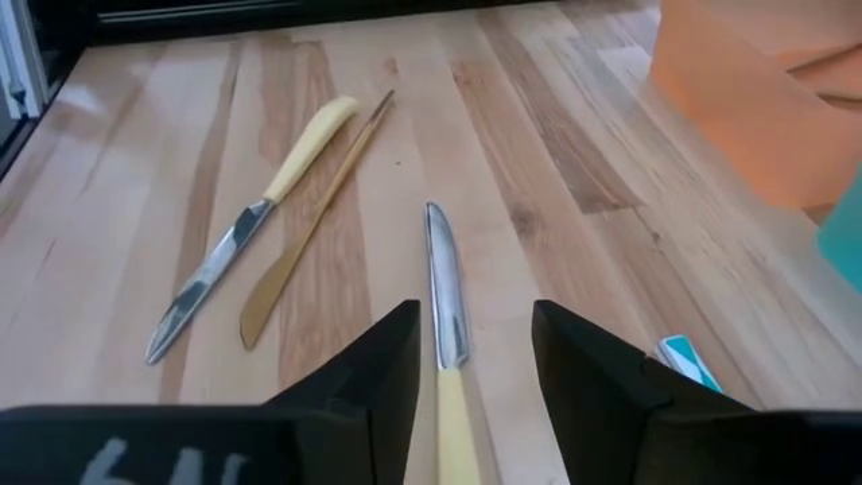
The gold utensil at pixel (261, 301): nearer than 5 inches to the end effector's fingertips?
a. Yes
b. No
b. No
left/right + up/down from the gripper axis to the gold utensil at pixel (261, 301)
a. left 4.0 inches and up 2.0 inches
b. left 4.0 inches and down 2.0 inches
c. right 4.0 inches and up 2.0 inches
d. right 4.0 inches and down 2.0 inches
b. left 4.0 inches and down 2.0 inches
